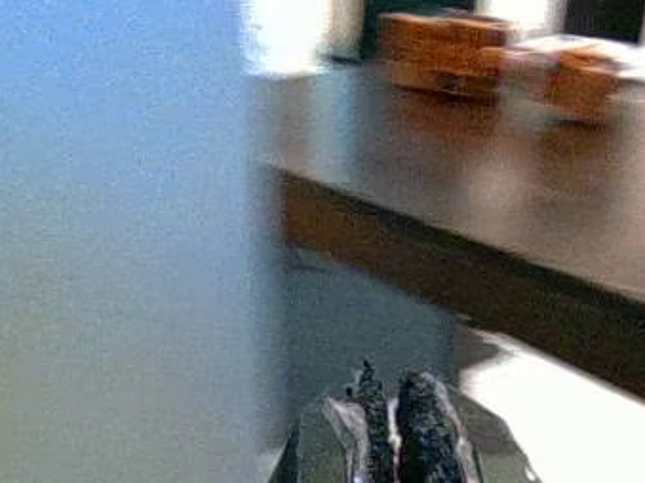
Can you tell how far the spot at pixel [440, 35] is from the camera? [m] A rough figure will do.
0.89 m
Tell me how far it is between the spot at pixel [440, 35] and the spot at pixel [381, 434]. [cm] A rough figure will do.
85 cm
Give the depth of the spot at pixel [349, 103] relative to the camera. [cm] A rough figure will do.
83 cm
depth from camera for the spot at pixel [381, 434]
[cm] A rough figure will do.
9 cm
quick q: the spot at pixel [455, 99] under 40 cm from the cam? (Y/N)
N
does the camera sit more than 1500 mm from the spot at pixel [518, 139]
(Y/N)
N
